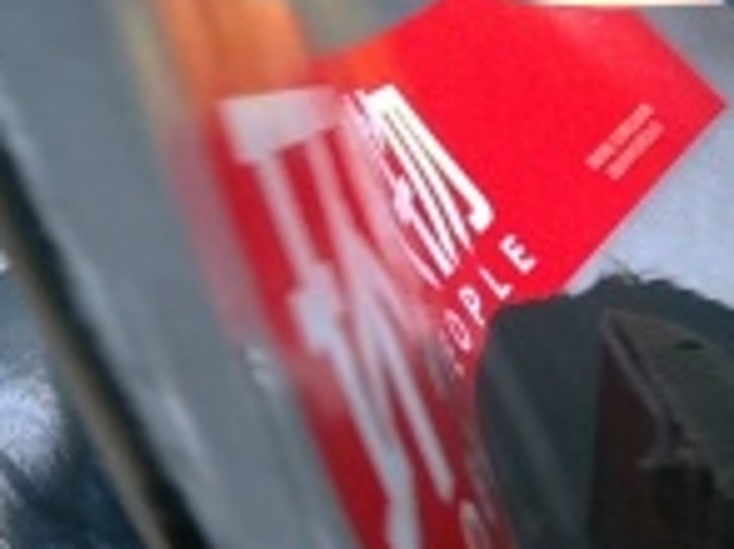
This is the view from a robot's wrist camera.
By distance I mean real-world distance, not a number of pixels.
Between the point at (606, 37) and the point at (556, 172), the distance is 33mm.
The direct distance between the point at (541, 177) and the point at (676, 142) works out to 30mm.
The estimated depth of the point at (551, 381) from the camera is 161mm.
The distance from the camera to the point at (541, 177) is 178mm.
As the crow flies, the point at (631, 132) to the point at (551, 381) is 53mm.
